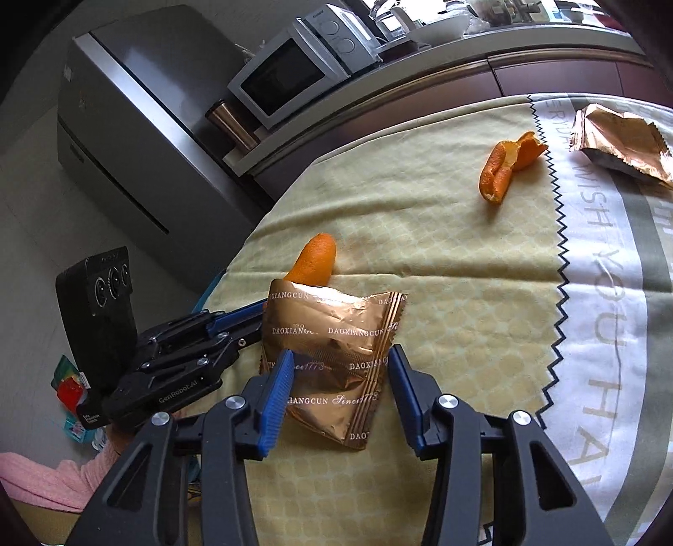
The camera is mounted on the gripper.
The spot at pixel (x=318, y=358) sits 122 millimetres from the camera.
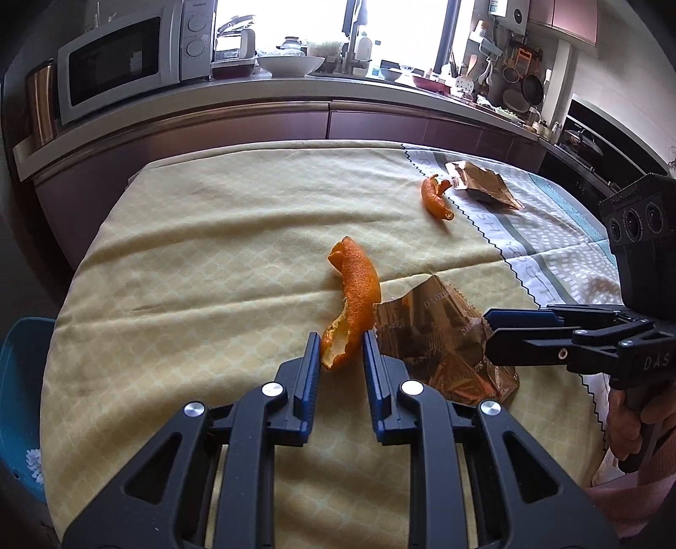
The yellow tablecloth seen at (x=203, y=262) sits 159 millimetres from the camera.
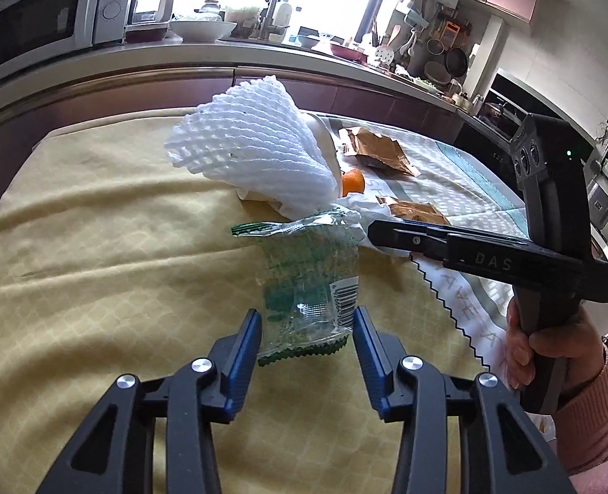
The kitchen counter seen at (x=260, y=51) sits 475 millimetres from the camera.
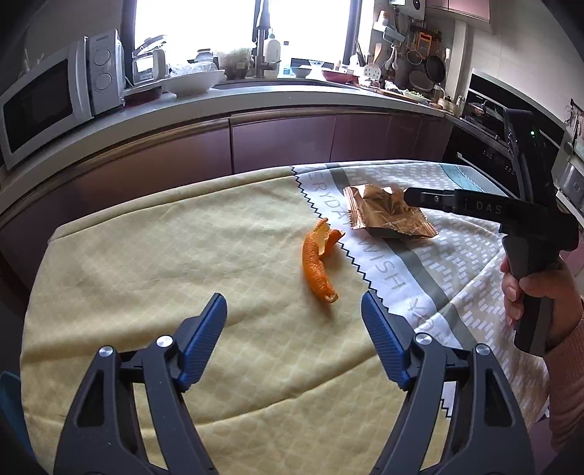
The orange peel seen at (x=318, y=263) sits 179 millimetres from the camera.
